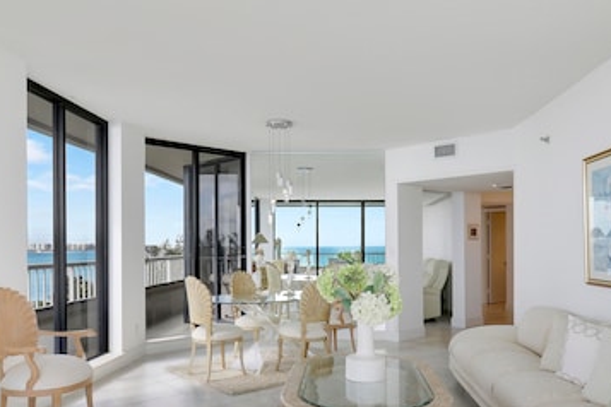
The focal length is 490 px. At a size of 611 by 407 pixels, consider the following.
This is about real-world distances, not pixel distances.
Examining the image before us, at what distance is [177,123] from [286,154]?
2078 mm

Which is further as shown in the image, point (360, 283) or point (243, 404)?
point (243, 404)

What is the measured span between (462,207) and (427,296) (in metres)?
1.62

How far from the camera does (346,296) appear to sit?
2.88 metres

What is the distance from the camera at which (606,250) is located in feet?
11.3

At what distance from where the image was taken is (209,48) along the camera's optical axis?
11.1 ft

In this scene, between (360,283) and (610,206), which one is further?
(610,206)

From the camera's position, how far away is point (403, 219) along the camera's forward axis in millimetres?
6824

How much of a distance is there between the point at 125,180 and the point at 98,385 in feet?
7.11

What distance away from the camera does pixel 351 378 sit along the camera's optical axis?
109 inches

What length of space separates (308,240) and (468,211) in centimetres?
597

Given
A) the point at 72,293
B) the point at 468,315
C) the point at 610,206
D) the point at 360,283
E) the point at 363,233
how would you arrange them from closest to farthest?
the point at 360,283
the point at 610,206
the point at 72,293
the point at 468,315
the point at 363,233

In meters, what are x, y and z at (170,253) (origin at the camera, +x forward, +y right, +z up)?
(8.56, -2.39, -0.92)

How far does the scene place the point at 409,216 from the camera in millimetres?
6896

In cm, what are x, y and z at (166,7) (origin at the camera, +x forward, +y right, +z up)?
(283, -77, 107)

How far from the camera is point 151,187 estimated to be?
6430mm

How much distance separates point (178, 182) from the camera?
23.1 feet

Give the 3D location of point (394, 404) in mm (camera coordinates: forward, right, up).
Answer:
(2364, 449, -1019)

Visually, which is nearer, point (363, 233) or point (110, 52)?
point (110, 52)

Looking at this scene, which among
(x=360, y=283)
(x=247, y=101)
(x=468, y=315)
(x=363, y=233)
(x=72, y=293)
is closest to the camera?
(x=360, y=283)

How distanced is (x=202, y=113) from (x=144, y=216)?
1537 mm

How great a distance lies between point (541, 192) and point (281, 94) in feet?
8.87

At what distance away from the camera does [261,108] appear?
16.0ft
